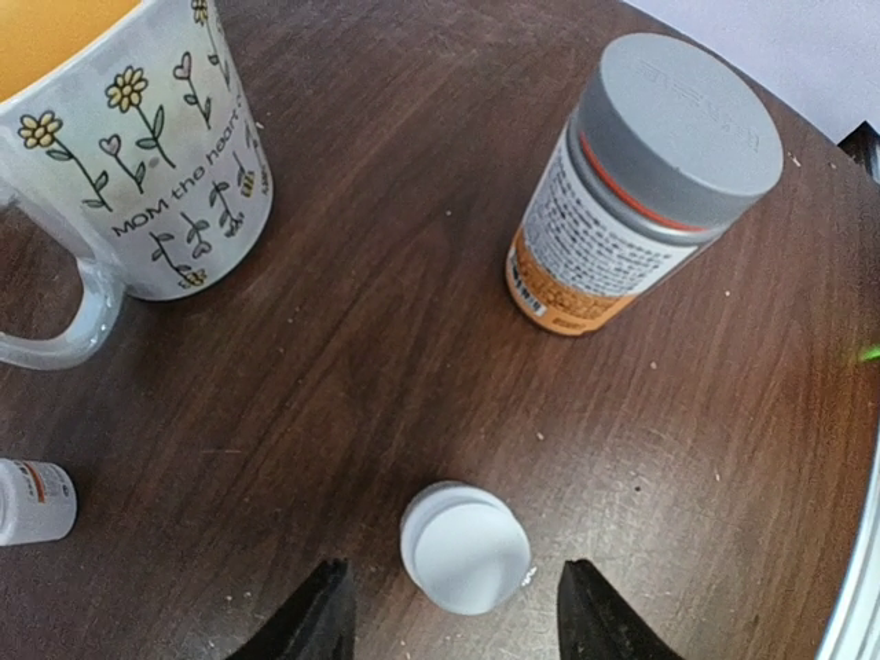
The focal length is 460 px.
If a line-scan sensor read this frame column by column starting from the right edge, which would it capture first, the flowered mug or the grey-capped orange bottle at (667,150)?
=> the grey-capped orange bottle
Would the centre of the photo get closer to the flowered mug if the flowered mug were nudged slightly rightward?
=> yes
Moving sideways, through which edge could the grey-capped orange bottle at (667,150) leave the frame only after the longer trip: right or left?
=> left
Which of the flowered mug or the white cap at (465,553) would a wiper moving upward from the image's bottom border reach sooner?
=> the white cap
